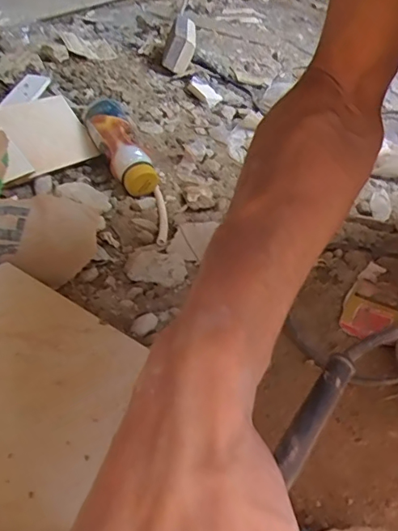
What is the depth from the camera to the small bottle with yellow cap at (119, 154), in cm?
60.2
